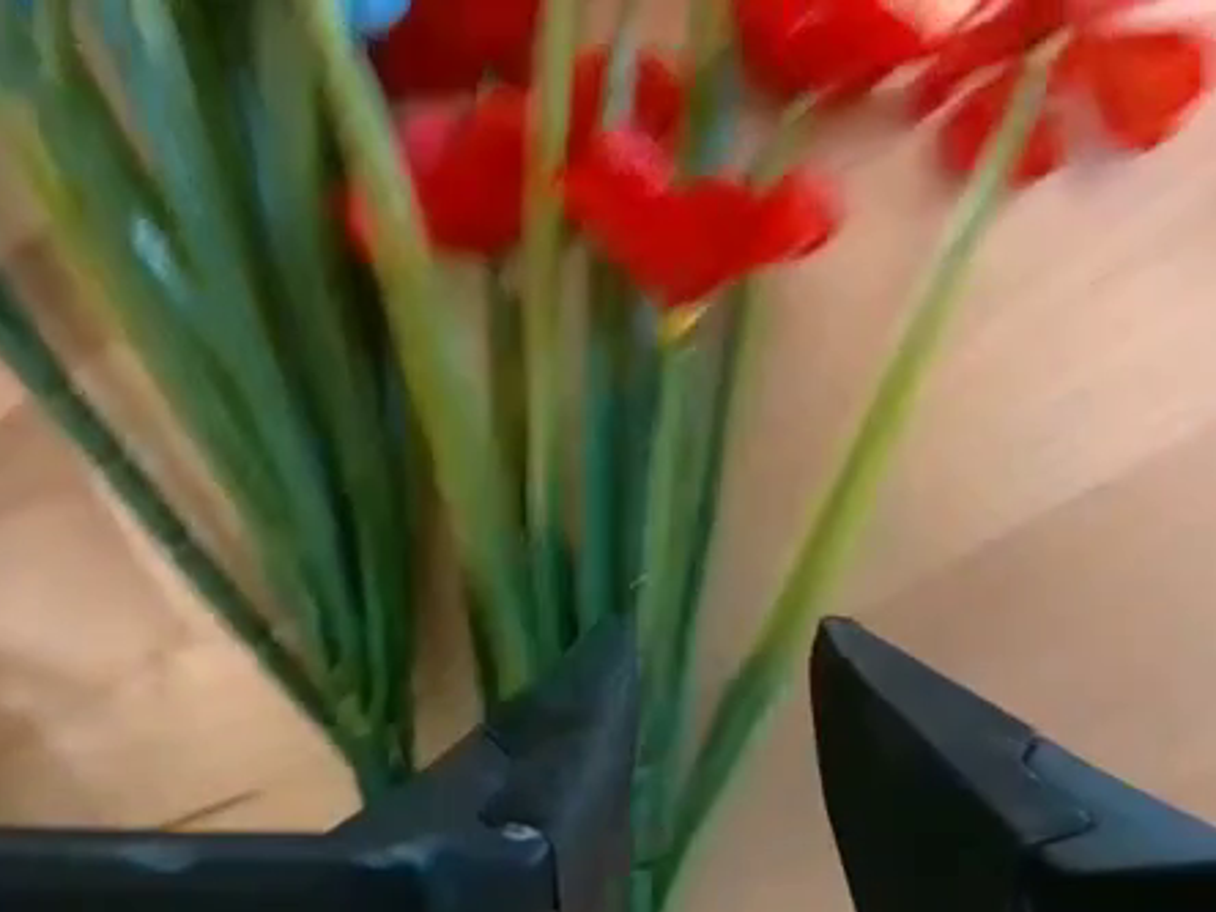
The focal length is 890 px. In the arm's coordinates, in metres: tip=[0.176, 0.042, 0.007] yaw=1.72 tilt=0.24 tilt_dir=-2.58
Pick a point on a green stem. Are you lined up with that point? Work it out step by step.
Green stem: at (842, 510)
Spot straight below the gripper: (700, 608)
Gap right in the image ≈ 0.020 m
Gap up in the image ≈ 0.015 m
Image right, in the arm's axes = (cos(yaw), sin(yaw)) = (cos(1.72), sin(1.72)) = (-0.149, 0.989)
Image up, in the arm's axes = (-sin(yaw), cos(yaw)) = (-0.989, -0.149)
Move = gap right × image right + gap up × image up = 0.020 × (-0.149, 0.989) + 0.015 × (-0.989, -0.149) = (-0.018, 0.018) m
Target = tip + move = (0.176, 0.042) + (-0.018, 0.018) = (0.158, 0.060) m
Length of the move = √((-0.018)² + 0.018²) = 0.025 m
Lined up (within 0.02 m)? 0.025 ≥ 0.02, so no
